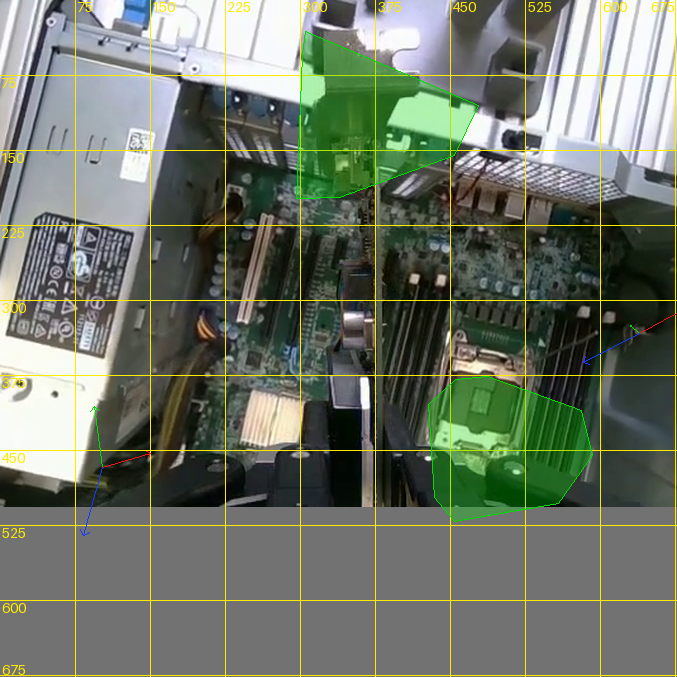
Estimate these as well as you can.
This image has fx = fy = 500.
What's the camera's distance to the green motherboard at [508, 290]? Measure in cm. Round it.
40 centimeters
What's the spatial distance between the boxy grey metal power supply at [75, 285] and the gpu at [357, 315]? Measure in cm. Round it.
16 centimeters
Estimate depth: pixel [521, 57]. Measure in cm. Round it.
40 centimeters
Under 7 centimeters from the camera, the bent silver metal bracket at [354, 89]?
nope
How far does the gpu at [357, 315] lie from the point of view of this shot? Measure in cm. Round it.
16 centimeters
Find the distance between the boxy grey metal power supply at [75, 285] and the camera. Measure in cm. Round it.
24 centimeters
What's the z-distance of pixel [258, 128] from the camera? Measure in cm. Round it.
29 centimeters
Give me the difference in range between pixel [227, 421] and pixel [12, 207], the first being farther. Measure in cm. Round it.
15 centimeters
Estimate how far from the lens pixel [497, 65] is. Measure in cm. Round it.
41 centimeters
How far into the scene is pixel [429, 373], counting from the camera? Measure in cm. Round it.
39 centimeters
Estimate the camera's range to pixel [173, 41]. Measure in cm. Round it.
25 centimeters
